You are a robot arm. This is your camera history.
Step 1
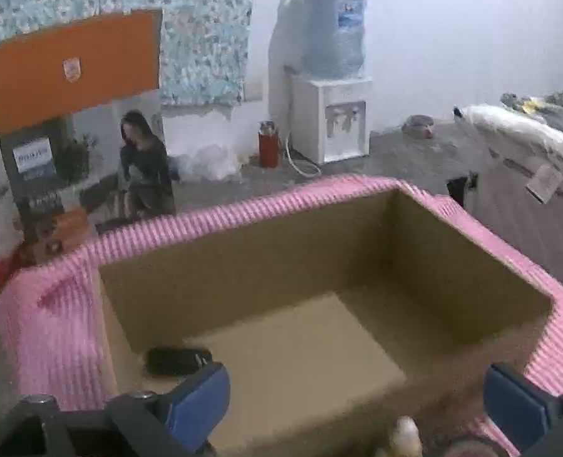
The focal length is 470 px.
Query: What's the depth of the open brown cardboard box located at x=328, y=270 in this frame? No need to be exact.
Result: In camera coordinates, the open brown cardboard box located at x=328, y=270 has a depth of 49 cm.
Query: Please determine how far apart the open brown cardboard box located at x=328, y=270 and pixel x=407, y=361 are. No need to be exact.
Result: The segment joining the open brown cardboard box located at x=328, y=270 and pixel x=407, y=361 has a length of 13 cm.
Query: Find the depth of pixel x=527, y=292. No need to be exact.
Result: Measured from the camera, pixel x=527, y=292 is 33 cm away.
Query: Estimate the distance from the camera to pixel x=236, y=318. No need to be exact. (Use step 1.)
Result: The distance between the camera and pixel x=236, y=318 comes out to 47 cm.
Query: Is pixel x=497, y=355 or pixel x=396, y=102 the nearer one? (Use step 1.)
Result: When pixel x=497, y=355 and pixel x=396, y=102 are compared by distance to the camera, the closer is pixel x=497, y=355.
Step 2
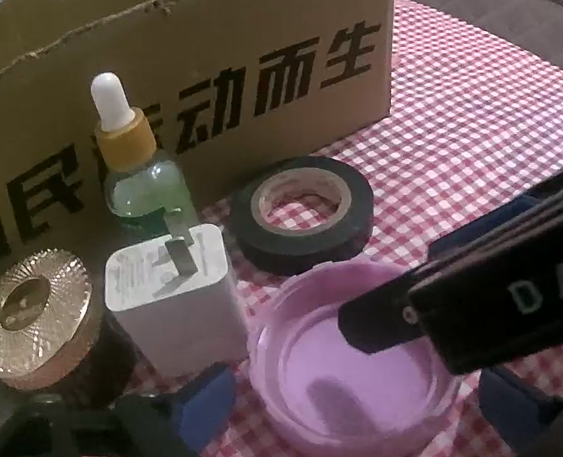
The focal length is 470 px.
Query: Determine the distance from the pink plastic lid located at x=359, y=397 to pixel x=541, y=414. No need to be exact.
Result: The distance from the pink plastic lid located at x=359, y=397 to pixel x=541, y=414 is 7 cm.
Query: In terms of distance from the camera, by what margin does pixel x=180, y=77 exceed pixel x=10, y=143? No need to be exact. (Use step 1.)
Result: Subtracting the depth of pixel x=10, y=143 from that of pixel x=180, y=77 gives 80 cm.
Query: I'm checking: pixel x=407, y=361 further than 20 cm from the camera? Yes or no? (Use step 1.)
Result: yes
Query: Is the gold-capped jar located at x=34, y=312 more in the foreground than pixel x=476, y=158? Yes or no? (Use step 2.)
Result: yes
